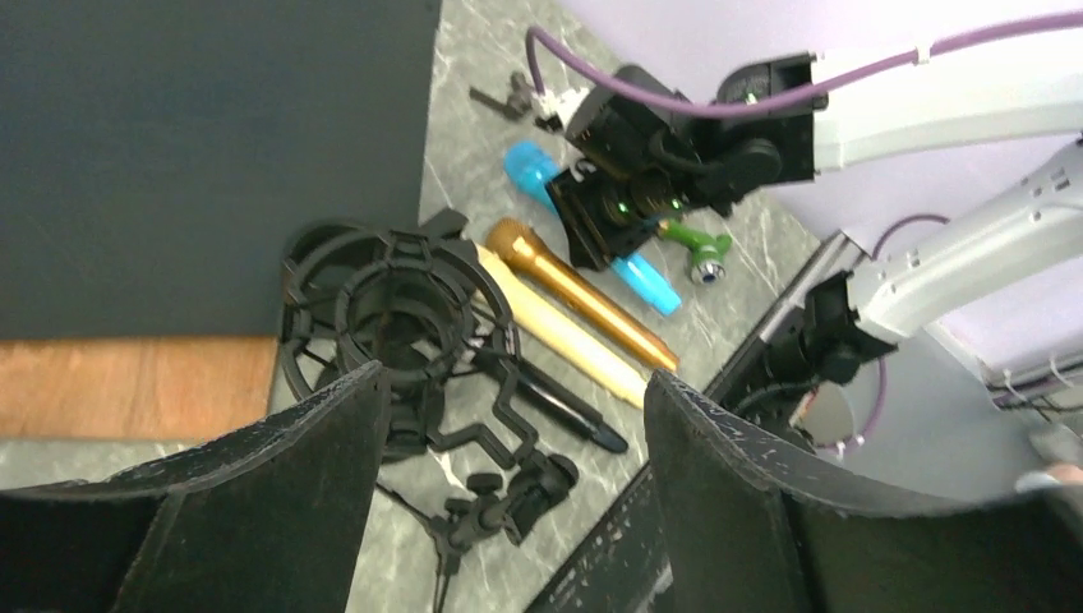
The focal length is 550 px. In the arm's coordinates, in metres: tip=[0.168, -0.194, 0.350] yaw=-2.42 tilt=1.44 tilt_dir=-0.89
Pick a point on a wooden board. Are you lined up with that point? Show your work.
Wooden board: at (133, 388)
Spot straight below the gripper: (393, 547)
Offset right in the picture ≈ -0.207 m
Offset up in the picture ≈ 0.096 m
Picture right, in the arm's axes = (cos(yaw), sin(yaw)) = (cos(-2.42), sin(-2.42)) = (-0.751, -0.661)
Picture up, in the arm's axes = (-sin(yaw), cos(yaw)) = (0.661, -0.751)
Move = offset right × picture right + offset up × picture up = -0.207 × (-0.751, -0.661) + 0.096 × (0.661, -0.751) = (0.219, 0.065) m
Goal = tip + move = (0.168, -0.194) + (0.219, 0.065) = (0.387, -0.129) m
Length of the move = √(0.219² + 0.065²) = 0.228 m
Lined up (within 0.02 m)? 0.228 ≥ 0.02, so no
